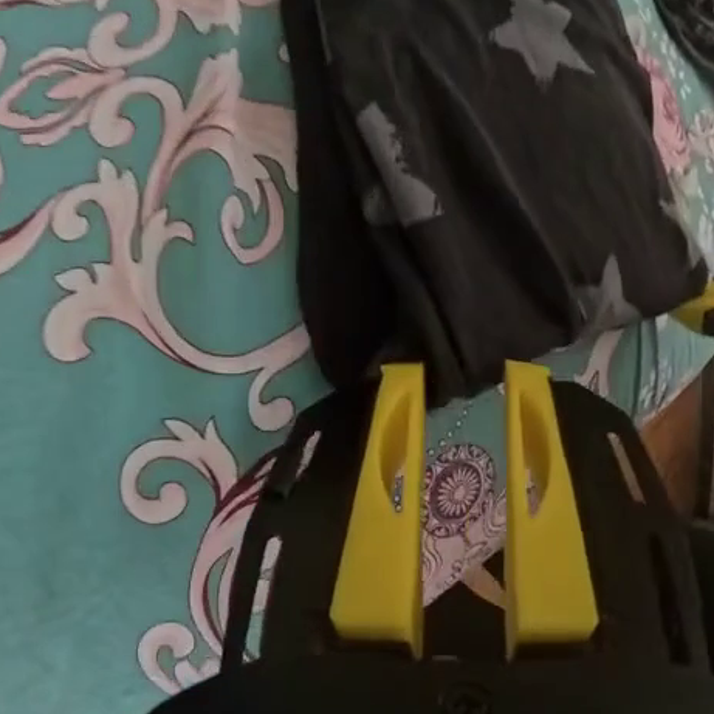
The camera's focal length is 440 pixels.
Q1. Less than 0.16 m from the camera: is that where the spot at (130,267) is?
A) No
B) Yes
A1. B

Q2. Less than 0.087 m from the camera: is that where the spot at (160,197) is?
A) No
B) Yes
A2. A

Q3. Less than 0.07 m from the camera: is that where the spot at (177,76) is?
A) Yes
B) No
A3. B

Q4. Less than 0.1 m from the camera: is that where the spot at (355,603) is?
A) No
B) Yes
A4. B

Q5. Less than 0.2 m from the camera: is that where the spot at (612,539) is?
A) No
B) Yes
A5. B

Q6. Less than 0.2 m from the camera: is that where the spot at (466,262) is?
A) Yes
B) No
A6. A

